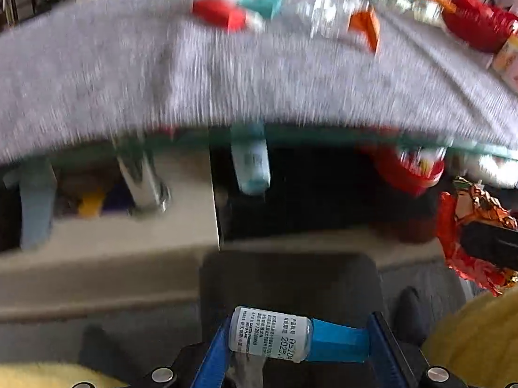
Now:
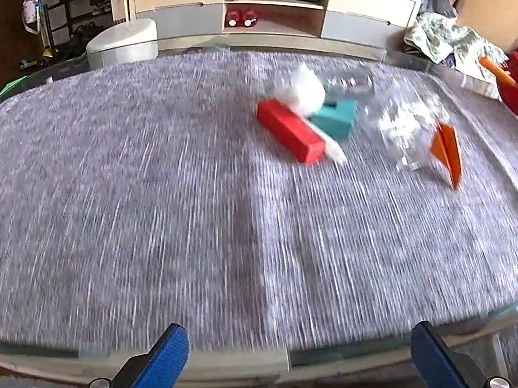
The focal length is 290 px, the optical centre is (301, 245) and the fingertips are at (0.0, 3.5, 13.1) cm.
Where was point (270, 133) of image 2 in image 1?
[201, 16]
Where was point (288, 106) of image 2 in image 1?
out of view
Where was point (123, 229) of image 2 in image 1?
[67, 79]
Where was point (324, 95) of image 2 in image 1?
out of view
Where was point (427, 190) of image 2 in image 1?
[344, 51]
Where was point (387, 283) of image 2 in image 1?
[291, 91]
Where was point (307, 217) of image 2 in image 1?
[222, 55]
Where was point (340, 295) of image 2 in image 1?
[242, 94]
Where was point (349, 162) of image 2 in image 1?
[269, 31]
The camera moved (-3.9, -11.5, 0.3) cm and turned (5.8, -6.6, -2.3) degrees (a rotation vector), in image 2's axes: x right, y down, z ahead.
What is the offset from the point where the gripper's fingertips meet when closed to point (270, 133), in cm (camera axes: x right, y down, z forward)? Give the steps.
In image 1: (201, 16)
Lens distortion: too large to triangulate
Estimated depth: about 24.9 cm
Right of the camera: about -2.9 cm
Down from the camera: about -10.2 cm
Offset = (right, down, depth) - fingertips = (-2.9, -10.2, 24.9) - (0.0, 3.5, 13.1) = (-2.9, -13.7, 11.8) cm
Between the fingers? no
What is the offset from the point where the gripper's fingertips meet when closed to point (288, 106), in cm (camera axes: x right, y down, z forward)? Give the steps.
In image 1: out of view, so can't triangulate
Estimated depth: about 23.4 cm
Right of the camera: about -1.2 cm
Down from the camera: about -12.2 cm
Offset = (right, down, depth) - fingertips = (-1.2, -12.2, 23.4) - (0.0, 3.5, 13.1) = (-1.2, -15.7, 10.3) cm
Between the fingers? no
